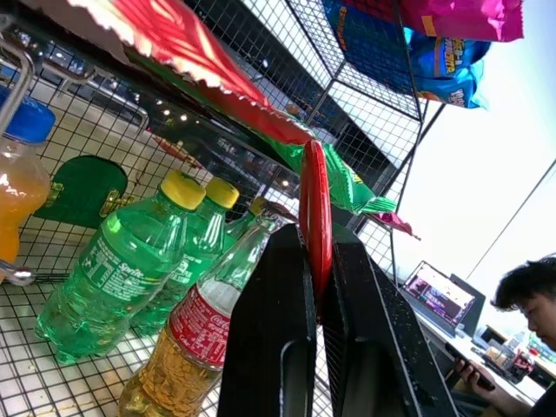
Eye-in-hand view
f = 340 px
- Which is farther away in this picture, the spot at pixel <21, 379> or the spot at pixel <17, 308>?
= spot at pixel <17, 308>
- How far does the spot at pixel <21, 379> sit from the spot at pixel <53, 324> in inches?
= 1.6
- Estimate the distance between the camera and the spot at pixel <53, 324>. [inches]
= 10.0
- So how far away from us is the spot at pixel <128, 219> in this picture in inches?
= 9.5
